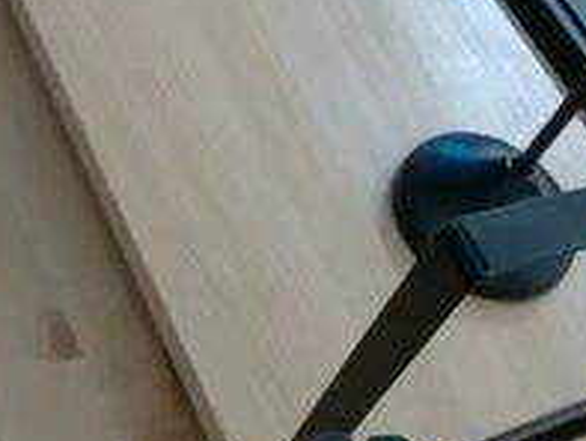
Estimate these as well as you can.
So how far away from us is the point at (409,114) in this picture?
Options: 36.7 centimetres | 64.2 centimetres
36.7 centimetres
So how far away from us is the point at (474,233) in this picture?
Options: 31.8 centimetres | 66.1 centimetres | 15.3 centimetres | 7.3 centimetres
15.3 centimetres
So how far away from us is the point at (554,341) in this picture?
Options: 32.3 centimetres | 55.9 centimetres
32.3 centimetres
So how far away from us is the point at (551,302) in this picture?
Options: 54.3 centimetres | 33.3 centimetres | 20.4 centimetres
33.3 centimetres
